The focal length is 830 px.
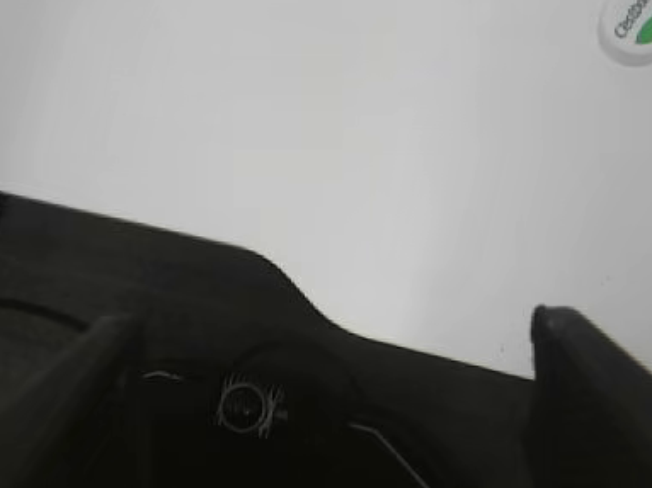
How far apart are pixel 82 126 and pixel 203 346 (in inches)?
28.86

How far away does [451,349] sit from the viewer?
32.8 cm

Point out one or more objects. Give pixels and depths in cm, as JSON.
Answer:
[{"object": "cap", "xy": [640, 26], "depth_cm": 31.6}]

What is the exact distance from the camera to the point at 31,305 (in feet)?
3.755

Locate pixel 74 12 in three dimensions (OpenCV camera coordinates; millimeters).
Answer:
(-118, -108, 390)

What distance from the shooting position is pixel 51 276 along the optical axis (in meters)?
1.151

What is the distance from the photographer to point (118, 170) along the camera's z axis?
0.372m

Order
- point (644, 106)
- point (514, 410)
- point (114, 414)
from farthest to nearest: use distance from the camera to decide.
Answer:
point (514, 410) → point (644, 106) → point (114, 414)

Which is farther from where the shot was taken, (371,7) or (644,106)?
(371,7)

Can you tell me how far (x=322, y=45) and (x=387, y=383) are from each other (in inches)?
28.10

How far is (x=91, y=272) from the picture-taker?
1.139m

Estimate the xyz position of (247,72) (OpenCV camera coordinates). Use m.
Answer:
(-0.035, -0.076, 0.366)

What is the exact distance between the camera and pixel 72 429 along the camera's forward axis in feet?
0.301

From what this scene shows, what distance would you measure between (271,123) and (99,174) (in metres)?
0.081

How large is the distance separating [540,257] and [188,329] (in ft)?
2.689

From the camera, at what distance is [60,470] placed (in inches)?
3.50

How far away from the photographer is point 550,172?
1.085ft
